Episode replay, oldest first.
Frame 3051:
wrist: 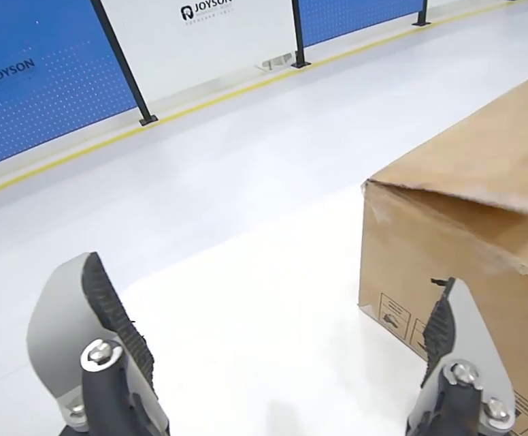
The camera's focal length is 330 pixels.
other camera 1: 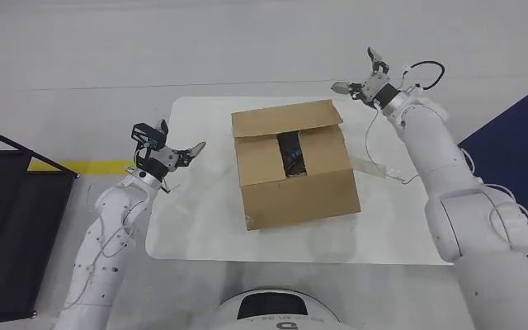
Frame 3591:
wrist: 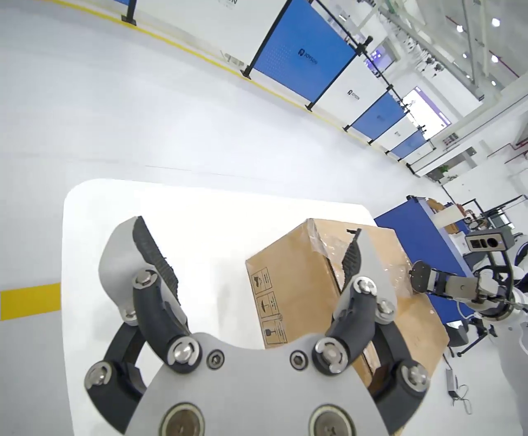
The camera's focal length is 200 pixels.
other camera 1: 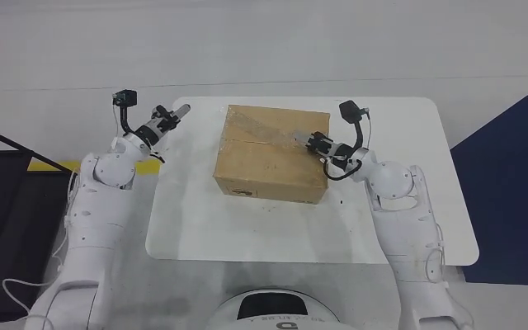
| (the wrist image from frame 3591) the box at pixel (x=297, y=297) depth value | 0.26 m |
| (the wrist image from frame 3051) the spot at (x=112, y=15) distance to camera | 2.30 m |
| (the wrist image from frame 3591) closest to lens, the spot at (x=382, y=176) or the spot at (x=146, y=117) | the spot at (x=146, y=117) |
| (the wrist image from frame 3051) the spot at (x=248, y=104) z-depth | 2.58 m |
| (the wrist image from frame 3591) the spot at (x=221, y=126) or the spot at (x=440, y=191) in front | the spot at (x=221, y=126) |
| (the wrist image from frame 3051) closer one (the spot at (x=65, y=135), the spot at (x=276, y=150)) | the spot at (x=276, y=150) |
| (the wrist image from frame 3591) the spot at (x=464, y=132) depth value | 4.88 m |
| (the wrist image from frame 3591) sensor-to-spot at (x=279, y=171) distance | 1.92 m |
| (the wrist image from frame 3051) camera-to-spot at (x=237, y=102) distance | 2.63 m |
